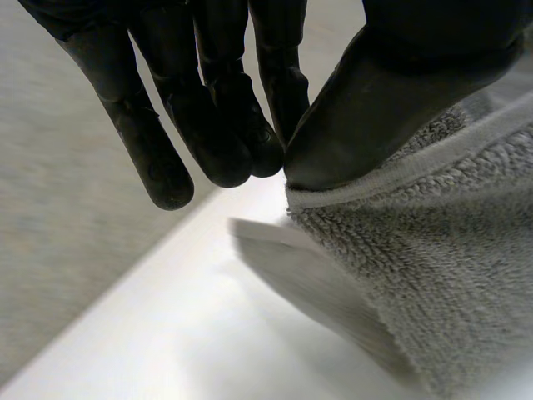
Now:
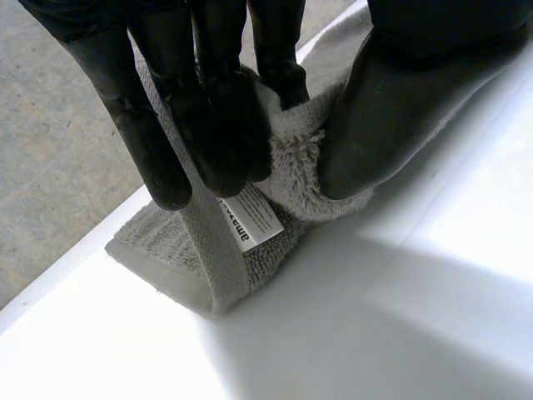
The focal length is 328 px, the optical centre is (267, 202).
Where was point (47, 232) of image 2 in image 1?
[22, 331]
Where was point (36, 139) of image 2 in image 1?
[16, 234]
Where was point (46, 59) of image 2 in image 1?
[32, 153]
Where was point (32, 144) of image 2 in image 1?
[11, 240]
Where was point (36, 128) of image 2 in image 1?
[17, 223]
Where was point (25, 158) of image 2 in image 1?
[3, 255]
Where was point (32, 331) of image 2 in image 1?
out of view
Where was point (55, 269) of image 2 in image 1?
[30, 378]
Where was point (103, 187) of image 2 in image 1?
[86, 278]
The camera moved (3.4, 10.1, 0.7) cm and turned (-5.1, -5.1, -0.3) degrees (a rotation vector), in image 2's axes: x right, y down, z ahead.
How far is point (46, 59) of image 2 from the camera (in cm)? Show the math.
Same point in image 1: (32, 153)
Lens distortion: small
Without the rotation = (32, 153) rotated by (5.1, 5.1, 0.3) degrees = (70, 125)
Shift in y = 125 − 59 = 66 px
Pixels from centre = 125 − 202 = -77 px
Depth = (focal length × move down − pixels from centre × move ahead) ÷ shift = (328 × 10.1 − (-77) × 0.7) ÷ 66 = (3312.8 − (-53.9)) ÷ 66 = 3366.7 ÷ 66 = 51.0 cm
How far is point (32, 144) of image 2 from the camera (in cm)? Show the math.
Same point in image 1: (11, 240)
Lens distortion: small
Without the rotation = (11, 240) rotated by (5.1, 5.1, 0.3) degrees = (56, 208)
Shift in y = 208 − 144 = 64 px
Pixels from centre = 208 − 202 = 6 px
Depth = (focal length × move down − pixels from centre × move ahead) ÷ shift = (328 × 10.1 − 6 × 0.7) ÷ 64 = (3312.8 − 4.2) ÷ 64 = 3308.6 ÷ 64 = 51.7 cm
